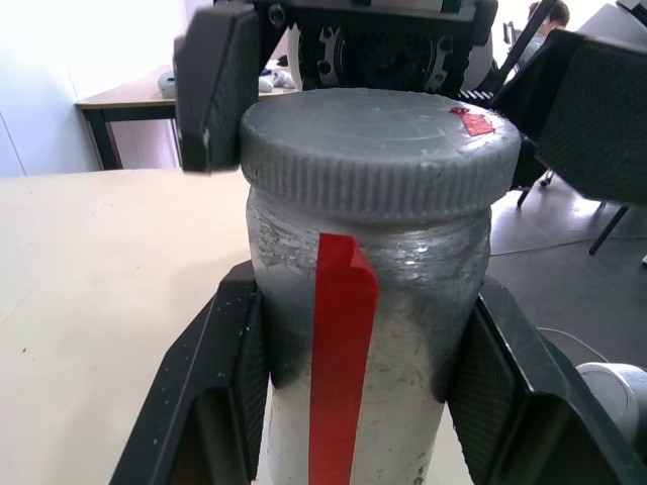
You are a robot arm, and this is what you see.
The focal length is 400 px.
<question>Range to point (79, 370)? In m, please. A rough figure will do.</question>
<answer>0.29 m</answer>
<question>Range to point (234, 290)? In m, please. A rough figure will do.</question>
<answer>0.07 m</answer>
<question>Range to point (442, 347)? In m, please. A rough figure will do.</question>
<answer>0.07 m</answer>
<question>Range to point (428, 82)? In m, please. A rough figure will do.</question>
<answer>0.12 m</answer>
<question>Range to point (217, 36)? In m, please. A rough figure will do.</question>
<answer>0.07 m</answer>
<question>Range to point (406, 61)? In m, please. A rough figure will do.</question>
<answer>0.11 m</answer>
